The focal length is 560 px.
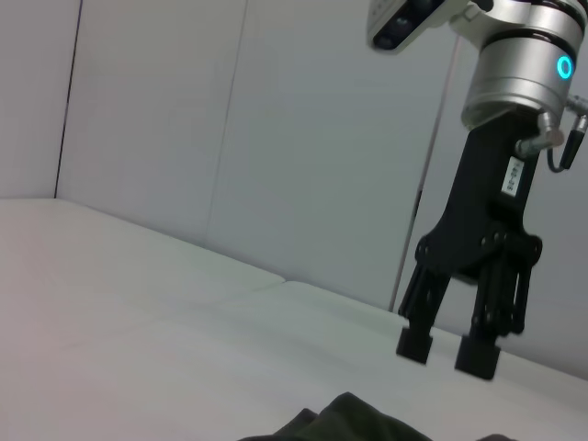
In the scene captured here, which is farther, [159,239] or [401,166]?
[159,239]

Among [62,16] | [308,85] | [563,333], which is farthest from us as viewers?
[62,16]

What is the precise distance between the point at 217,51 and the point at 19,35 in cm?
35.9

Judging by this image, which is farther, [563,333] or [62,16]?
[62,16]

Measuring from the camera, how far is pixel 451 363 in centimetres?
71.3

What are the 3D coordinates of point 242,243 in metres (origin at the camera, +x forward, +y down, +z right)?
(0.998, 0.034, -0.081)

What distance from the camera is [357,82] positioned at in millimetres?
887

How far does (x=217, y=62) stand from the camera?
998 millimetres

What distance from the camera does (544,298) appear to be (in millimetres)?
784

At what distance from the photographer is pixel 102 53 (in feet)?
3.635

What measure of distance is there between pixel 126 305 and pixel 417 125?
49.3 cm

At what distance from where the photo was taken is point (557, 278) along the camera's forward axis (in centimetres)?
77.5

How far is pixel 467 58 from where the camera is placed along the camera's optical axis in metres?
0.811

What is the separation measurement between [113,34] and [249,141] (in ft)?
1.208

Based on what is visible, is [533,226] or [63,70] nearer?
[533,226]

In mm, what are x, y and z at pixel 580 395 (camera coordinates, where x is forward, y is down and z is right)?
(695, 211, 360)

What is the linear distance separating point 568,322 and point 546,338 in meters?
0.038

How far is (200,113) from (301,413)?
66.6 cm

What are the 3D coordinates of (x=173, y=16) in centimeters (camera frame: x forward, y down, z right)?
(103.2, -38.0, -20.9)

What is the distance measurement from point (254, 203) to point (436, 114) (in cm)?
34.2

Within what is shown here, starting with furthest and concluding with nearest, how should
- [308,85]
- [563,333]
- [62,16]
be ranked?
[62,16] > [308,85] > [563,333]

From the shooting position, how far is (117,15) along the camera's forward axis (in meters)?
1.087

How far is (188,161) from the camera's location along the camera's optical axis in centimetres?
103.8
